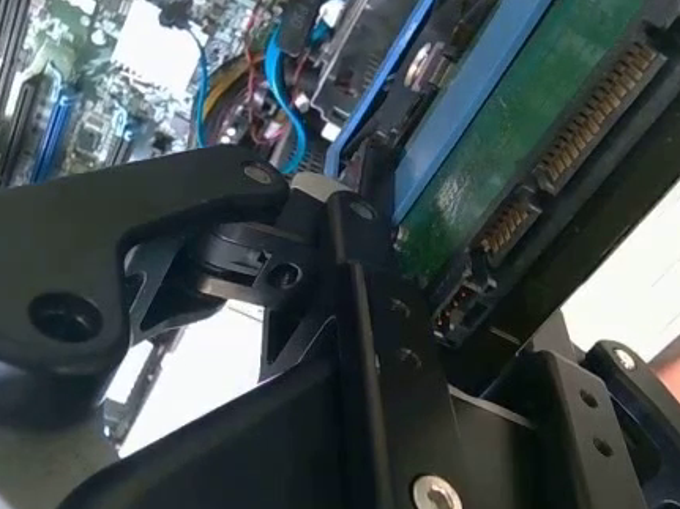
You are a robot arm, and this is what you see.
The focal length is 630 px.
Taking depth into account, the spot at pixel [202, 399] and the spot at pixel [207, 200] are 48.4 centimetres apart.
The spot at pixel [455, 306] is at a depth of 11.4 centimetres.
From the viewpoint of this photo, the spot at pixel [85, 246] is 7.9 centimetres away.
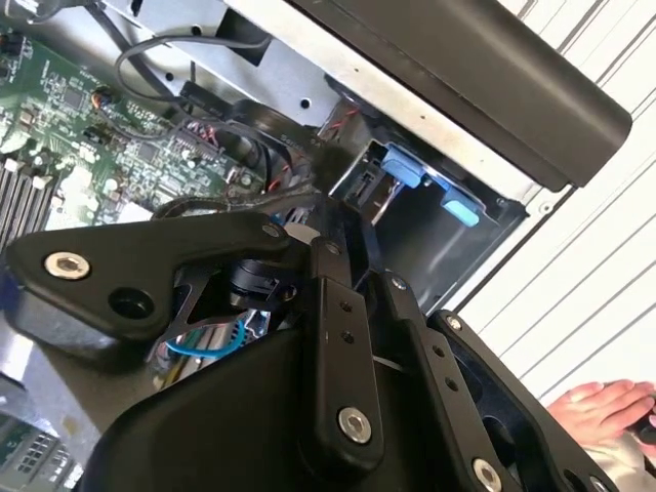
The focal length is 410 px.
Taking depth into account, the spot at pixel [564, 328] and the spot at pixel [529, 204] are 29.0 centimetres apart.
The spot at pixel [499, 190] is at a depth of 15.2 centimetres.
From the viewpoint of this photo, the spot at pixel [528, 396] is 10.0 centimetres away.
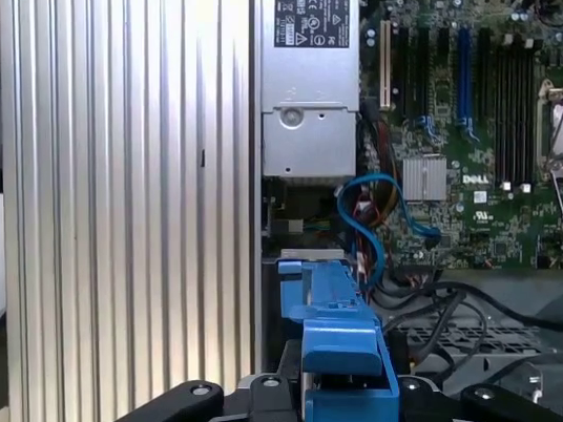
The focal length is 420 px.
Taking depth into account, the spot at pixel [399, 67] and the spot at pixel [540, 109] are 15.1 centimetres apart.
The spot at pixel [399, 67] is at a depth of 41.7 centimetres.
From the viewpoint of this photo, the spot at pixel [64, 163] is 45.0 centimetres away.
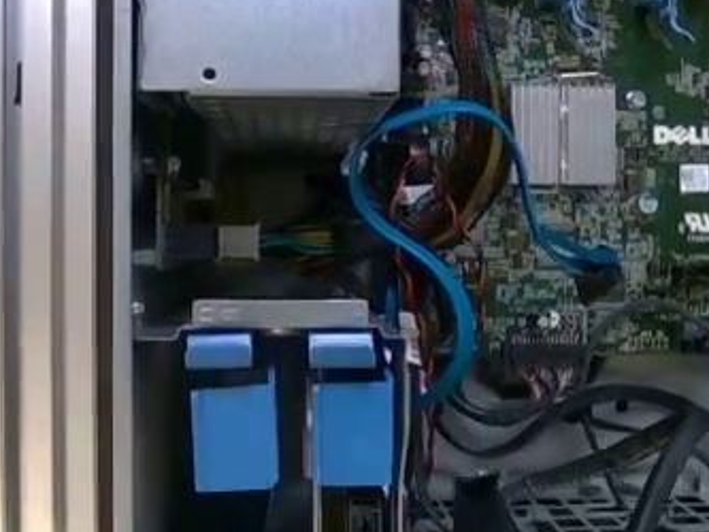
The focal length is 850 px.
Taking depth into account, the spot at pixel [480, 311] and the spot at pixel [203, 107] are 17.5 centimetres apart.
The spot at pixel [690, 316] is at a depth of 35.3 centimetres.
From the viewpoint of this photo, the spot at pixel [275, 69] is 19.9 centimetres away.
